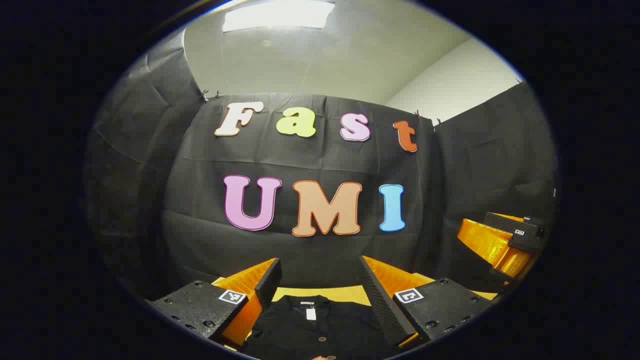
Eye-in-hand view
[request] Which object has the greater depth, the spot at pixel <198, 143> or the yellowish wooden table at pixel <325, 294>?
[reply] Measured from the camera, the farther of the spot at pixel <198, 143> and the yellowish wooden table at pixel <325, 294> is the spot at pixel <198, 143>.
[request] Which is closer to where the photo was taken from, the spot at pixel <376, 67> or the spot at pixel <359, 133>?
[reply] In the depth comparison of the spot at pixel <376, 67> and the spot at pixel <359, 133>, the closer one is the spot at pixel <359, 133>.
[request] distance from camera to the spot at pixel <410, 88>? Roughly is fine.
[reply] As far as I can tell, the spot at pixel <410, 88> is 1.65 m from the camera.
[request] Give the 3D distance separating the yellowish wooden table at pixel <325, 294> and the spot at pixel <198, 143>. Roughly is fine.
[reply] The estimated distance from the spot at pixel <198, 143> to the yellowish wooden table at pixel <325, 294> is 1.17 m.
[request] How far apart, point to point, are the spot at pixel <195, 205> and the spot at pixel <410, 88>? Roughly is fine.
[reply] The real-world distance between the spot at pixel <195, 205> and the spot at pixel <410, 88> is approximately 2.80 m.
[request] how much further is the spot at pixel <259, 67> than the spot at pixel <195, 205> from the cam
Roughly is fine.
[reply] Depth-wise, the spot at pixel <259, 67> exceeds the spot at pixel <195, 205> by 0.96 m.
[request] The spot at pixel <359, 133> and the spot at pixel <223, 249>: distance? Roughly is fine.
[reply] A string stretched from the spot at pixel <359, 133> to the spot at pixel <223, 249> would measure 1.01 m.
